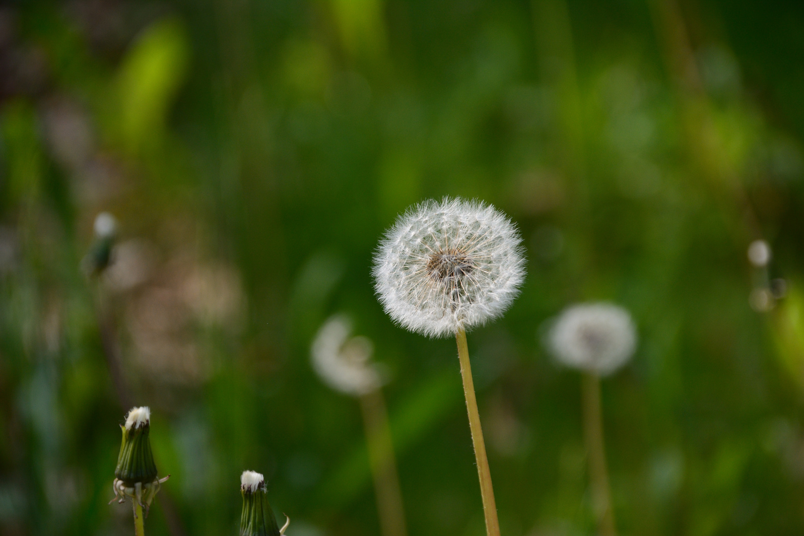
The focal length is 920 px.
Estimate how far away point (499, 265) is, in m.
0.275
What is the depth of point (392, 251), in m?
0.280
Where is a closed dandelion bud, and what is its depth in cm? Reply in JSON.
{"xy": [137, 460], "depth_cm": 23.8}
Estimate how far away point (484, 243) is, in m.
0.281
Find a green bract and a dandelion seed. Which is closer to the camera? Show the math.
Green bract: pixel (136, 456), depth: about 23.7 cm
Dandelion seed: pixel (448, 266), depth: about 27.3 cm
Compare the depths: 23.7 < 27.3
Closer: green bract
